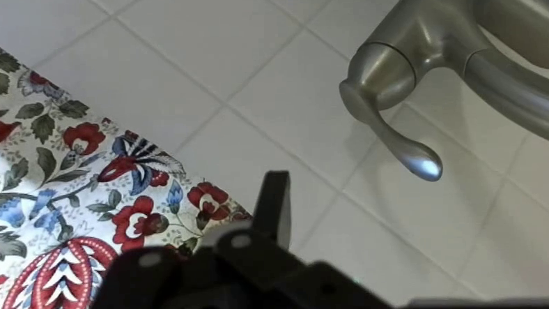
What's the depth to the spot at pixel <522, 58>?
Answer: 452mm.
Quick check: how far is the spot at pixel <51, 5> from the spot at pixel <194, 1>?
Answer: 105mm.
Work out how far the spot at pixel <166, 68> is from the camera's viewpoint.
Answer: 398mm.
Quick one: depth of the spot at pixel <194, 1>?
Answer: 429mm.
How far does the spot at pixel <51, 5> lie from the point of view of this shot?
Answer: 400mm.
